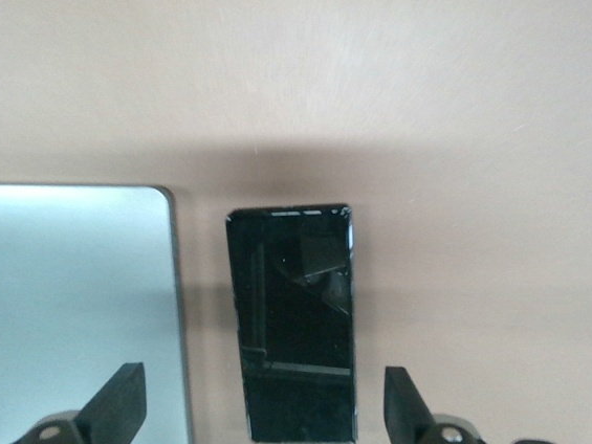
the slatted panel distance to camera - Not visible
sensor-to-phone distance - 236 millimeters
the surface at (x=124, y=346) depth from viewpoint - 255 millimeters
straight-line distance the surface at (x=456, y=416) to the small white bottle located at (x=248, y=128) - Small white bottle not found
